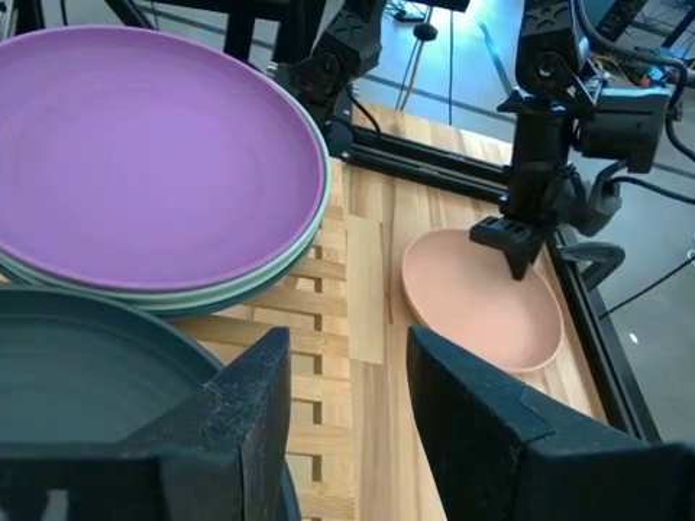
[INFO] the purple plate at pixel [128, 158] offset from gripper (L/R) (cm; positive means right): -11
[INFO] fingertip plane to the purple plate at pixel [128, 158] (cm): 17
